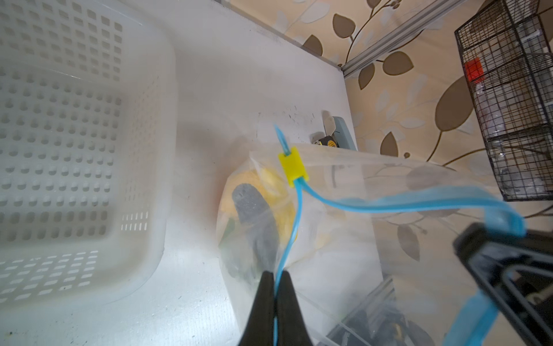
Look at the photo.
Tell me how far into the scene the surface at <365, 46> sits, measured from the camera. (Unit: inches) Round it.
Approximately 26 inches.
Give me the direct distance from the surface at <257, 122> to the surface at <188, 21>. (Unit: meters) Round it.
Approximately 0.21 meters.
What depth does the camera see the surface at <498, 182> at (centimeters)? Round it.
Approximately 39 centimeters.
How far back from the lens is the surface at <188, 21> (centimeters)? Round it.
Approximately 36 centimeters.
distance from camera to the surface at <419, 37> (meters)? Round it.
Approximately 0.60 meters.
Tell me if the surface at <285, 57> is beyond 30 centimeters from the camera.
Yes.
